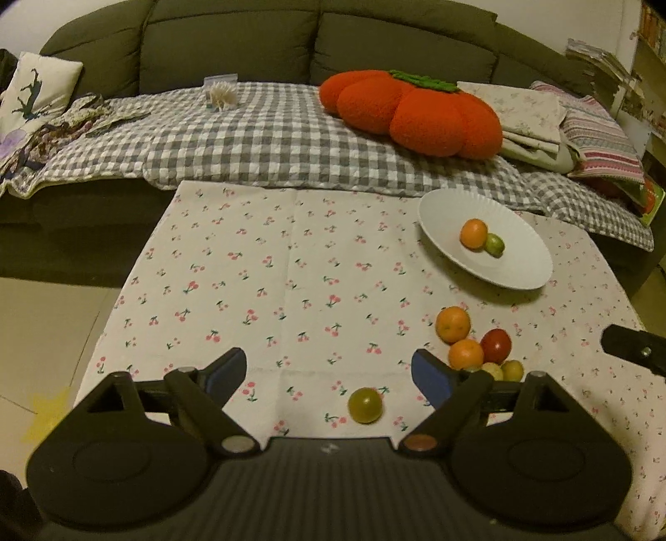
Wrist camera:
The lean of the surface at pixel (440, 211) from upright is 62 deg.
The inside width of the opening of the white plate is 19.2 centimeters.
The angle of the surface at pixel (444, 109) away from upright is 64 deg.
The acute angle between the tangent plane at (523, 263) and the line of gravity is 62 deg.
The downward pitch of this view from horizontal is 45 deg.
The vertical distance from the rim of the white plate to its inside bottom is 3.4 centimeters.
